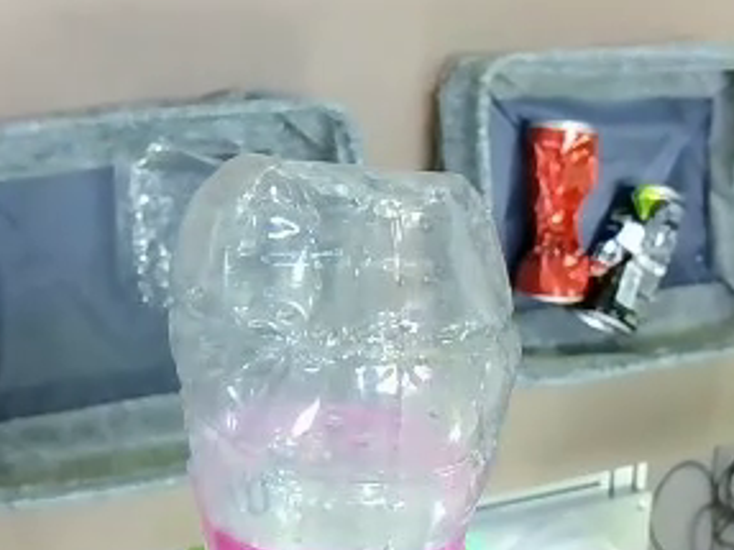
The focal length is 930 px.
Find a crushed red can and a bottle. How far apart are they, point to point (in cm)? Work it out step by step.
Crushed red can: pixel (553, 272), depth ≈ 62.8 cm
Bottle: pixel (343, 341), depth ≈ 10.1 cm
Gap in the image plane ≈ 19.8 cm
Depth gap = 62.8 - 10.1 = 52.7 cm
Total distance = √(gap in the image plane² + depth gap²) = √(19.8² + 52.7²) = 56.3 cm
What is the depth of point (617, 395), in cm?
73.0
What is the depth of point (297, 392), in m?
0.10
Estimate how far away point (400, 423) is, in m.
0.10
